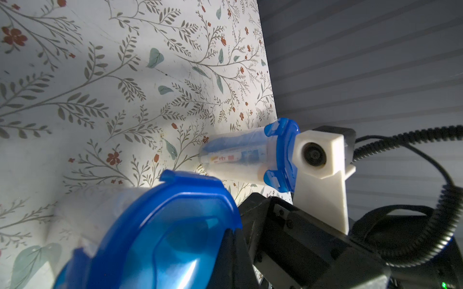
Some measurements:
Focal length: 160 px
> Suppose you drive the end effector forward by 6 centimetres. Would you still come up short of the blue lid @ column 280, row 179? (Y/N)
Y.
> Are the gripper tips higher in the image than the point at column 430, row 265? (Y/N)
Y.
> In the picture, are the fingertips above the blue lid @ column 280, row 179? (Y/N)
N.
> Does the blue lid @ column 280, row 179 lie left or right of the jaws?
Right.
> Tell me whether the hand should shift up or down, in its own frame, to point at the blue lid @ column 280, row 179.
Down.
